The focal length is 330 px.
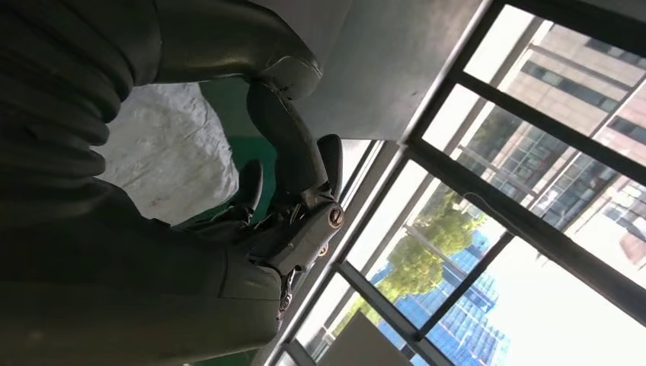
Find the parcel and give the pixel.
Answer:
[164, 164]

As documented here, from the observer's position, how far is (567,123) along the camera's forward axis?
1323mm

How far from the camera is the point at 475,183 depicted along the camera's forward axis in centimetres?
153.8

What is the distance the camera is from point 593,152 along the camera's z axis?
127.4 cm
